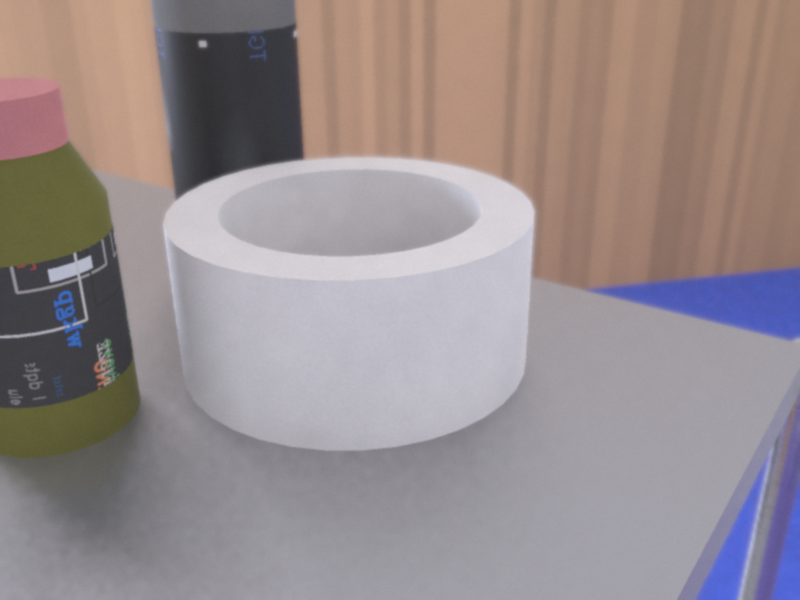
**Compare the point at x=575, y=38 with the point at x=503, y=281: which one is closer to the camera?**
The point at x=503, y=281.

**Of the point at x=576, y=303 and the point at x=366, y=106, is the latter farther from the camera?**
Yes.

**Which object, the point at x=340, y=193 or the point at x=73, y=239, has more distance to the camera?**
The point at x=340, y=193.

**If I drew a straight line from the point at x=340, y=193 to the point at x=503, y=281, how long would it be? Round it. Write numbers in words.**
Eight centimetres.

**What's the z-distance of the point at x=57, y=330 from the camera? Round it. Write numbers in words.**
Twenty-one centimetres.

